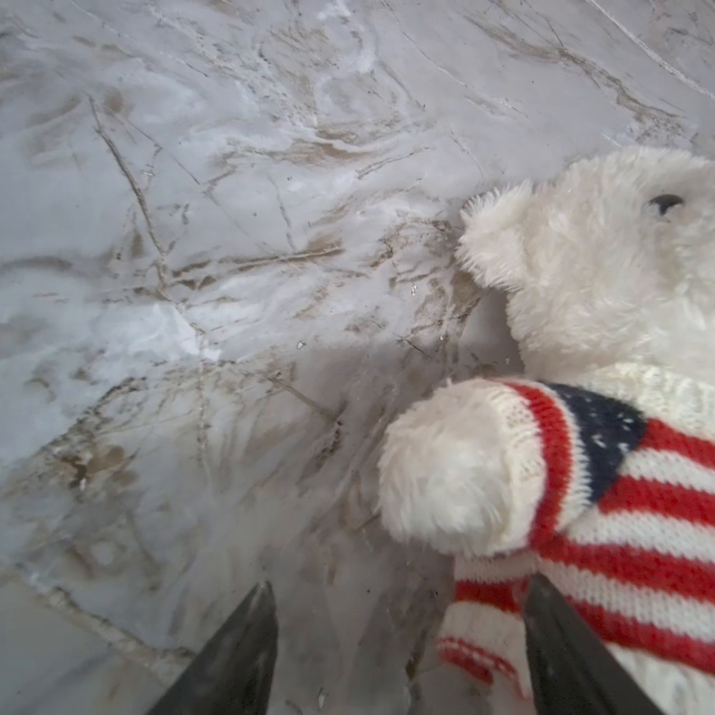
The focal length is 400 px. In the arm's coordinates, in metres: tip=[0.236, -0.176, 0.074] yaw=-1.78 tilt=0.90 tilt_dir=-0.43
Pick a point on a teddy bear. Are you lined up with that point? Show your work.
Teddy bear: at (623, 472)
Where the gripper would land, going straight down: (349, 590)
Error right in the picture ≈ 0.056 m
Error up in the picture ≈ 0.028 m
Picture right, in the arm's axes = (cos(yaw), sin(yaw)) = (cos(-1.78), sin(-1.78)) = (-0.208, -0.978)
Picture up, in the arm's axes = (-sin(yaw), cos(yaw)) = (0.978, -0.208)
Move = error right * picture right + error up * picture up = 0.056 * (-0.208, -0.978) + 0.028 * (0.978, -0.208) = (0.016, -0.061) m
Target = tip + move = (0.236, -0.176) + (0.016, -0.061) = (0.252, -0.237) m
Length of the move = sqrt(0.016^2 + (-0.061)^2) = 0.063 m
Lined up (within 0.02 m)? 0.063 >= 0.02, so no
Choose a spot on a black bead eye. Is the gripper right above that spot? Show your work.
Black bead eye: at (667, 199)
Where the gripper would land, going straight down: (349, 590)
Error right in the picture ≈ 0.091 m
Error up in the picture ≈ 0.116 m
Picture right, in the arm's axes = (cos(yaw), sin(yaw)) = (cos(-1.78), sin(-1.78)) = (-0.208, -0.978)
Picture up, in the arm's axes = (-sin(yaw), cos(yaw)) = (0.978, -0.208)
Move = error right * picture right + error up * picture up = 0.091 * (-0.208, -0.978) + 0.116 * (0.978, -0.208) = (0.095, -0.113) m
Target = tip + move = (0.236, -0.176) + (0.095, -0.113) = (0.331, -0.289) m
Length of the move = sqrt(0.095^2 + (-0.113)^2) = 0.148 m
Lined up (within 0.02 m)? 0.148 >= 0.02, so no
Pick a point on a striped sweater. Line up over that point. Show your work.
Striped sweater: at (678, 517)
Where the gripper would land, going straight down: (349, 590)
Error right in the picture ≈ 0.067 m
Error up in the picture ≈ 0.018 m
Picture right, in the arm's axes = (cos(yaw), sin(yaw)) = (cos(-1.78), sin(-1.78)) = (-0.208, -0.978)
Picture up, in the arm's axes = (-sin(yaw), cos(yaw)) = (0.978, -0.208)
Move = error right * picture right + error up * picture up = 0.067 * (-0.208, -0.978) + 0.018 * (0.978, -0.208) = (0.004, -0.069) m
Target = tip + move = (0.236, -0.176) + (0.004, -0.069) = (0.240, -0.245) m
Length of the move = sqrt(0.004^2 + (-0.069)^2) = 0.069 m
Lined up before the move (within 0.02 m)? 0.069 >= 0.02, so no
